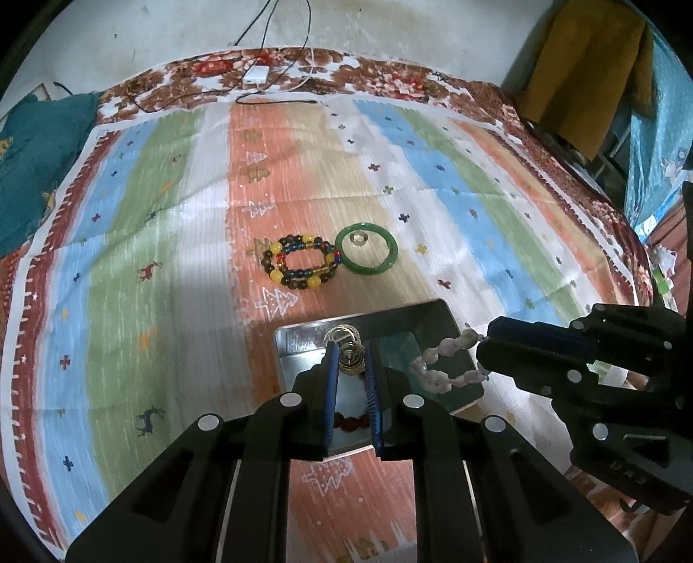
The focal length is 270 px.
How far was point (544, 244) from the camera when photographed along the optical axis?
42.7 cm

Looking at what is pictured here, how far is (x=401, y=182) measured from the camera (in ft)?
1.31

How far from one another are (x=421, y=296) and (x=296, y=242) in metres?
0.15

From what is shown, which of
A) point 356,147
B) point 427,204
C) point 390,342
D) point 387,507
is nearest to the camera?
point 387,507

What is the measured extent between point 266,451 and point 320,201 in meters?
0.33

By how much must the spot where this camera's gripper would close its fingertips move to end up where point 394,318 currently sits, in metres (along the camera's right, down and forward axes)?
(0.036, -0.007, 0.087)

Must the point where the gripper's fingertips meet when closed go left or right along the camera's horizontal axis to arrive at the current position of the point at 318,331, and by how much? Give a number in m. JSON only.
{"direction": "left", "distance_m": 0.024}

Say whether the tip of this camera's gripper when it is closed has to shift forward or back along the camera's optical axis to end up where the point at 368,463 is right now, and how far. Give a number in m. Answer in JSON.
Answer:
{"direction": "forward", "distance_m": 0.056}

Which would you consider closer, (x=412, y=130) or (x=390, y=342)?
(x=390, y=342)

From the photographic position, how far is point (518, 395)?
0.23 meters

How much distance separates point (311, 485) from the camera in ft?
0.55

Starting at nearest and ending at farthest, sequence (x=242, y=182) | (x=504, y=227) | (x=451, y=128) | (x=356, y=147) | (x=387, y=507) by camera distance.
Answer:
(x=387, y=507), (x=242, y=182), (x=504, y=227), (x=356, y=147), (x=451, y=128)

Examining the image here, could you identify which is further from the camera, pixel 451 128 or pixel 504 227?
pixel 451 128

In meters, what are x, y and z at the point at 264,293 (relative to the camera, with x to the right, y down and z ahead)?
(-0.086, 0.007, 0.256)

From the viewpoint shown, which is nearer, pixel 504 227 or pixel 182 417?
pixel 182 417

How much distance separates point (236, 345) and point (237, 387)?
0.126ft

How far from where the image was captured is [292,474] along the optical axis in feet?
0.56

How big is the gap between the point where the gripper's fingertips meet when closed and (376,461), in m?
0.13

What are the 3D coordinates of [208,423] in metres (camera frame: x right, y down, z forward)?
(-0.042, 0.041, 0.063)

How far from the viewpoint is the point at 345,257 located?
301mm

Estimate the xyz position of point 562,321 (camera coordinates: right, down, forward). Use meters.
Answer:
(0.335, 0.056, 0.321)

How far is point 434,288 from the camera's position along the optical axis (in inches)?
11.85

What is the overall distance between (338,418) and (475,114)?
109.4 cm

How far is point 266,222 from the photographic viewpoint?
0.31m

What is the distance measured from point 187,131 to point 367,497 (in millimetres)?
626

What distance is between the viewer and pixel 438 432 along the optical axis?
63 millimetres

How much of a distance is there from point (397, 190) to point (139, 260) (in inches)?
14.59
